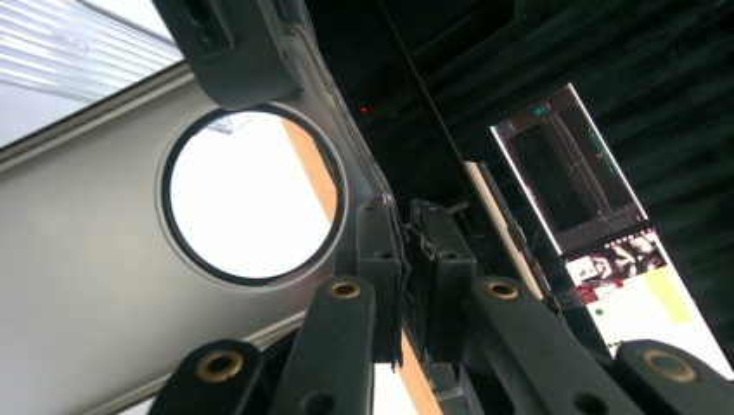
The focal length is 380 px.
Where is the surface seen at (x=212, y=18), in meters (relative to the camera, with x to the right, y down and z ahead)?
(-0.034, -0.041, 0.082)

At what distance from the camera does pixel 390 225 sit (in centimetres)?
8.8

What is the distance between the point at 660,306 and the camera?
1.426 metres

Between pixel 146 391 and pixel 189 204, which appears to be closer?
pixel 146 391

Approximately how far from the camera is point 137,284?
8.7 cm

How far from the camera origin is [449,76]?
196.9 centimetres

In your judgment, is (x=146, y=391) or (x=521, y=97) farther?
(x=521, y=97)

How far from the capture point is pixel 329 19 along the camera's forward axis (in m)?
1.373

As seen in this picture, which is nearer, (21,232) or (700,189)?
(21,232)

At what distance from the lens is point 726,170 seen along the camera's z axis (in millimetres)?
1537

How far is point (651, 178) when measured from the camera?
1.616 m

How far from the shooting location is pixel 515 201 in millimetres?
1671

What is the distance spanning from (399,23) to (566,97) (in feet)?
2.373

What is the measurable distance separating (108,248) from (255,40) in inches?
2.30

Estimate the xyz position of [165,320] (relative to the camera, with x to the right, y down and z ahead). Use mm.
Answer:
(-47, 27, 87)

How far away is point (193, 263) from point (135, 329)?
0.064 ft

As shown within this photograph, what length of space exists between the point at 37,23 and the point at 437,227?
298 millimetres

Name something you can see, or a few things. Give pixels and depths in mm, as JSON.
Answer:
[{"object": "plate", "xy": [89, 286], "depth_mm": 86}]
